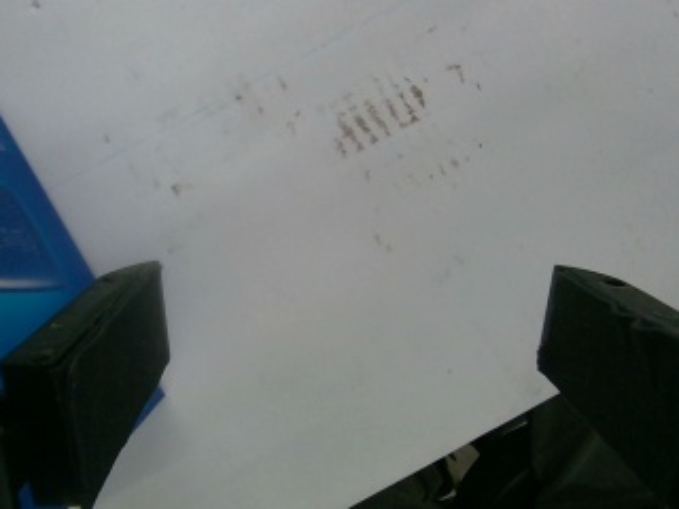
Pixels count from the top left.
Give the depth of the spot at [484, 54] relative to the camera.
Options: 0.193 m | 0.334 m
0.334 m
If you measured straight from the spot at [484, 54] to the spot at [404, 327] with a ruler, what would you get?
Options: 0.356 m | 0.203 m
0.203 m
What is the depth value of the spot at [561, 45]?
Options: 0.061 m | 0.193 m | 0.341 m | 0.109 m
0.341 m
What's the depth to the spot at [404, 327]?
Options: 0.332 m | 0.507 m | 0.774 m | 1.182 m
0.332 m
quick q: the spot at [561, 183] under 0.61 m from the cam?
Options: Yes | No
Yes
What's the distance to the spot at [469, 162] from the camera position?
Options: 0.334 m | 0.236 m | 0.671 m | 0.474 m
0.334 m
